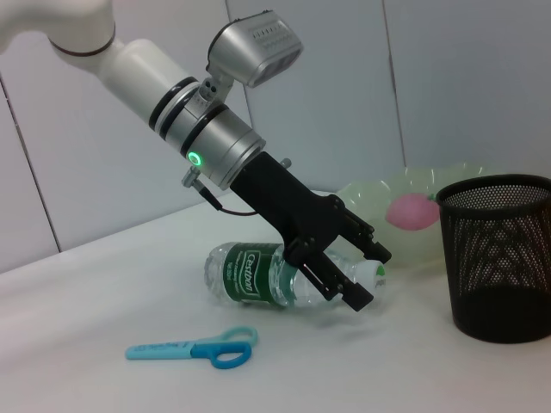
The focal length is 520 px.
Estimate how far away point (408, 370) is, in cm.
37.4
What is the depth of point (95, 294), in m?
0.65
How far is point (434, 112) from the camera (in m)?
0.66
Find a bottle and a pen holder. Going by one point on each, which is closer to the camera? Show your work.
Bottle: pixel (245, 273), depth ≈ 49.3 cm
Pen holder: pixel (494, 217), depth ≈ 35.1 cm
Comparison: 35.1 < 49.3
Closer to the camera: pen holder
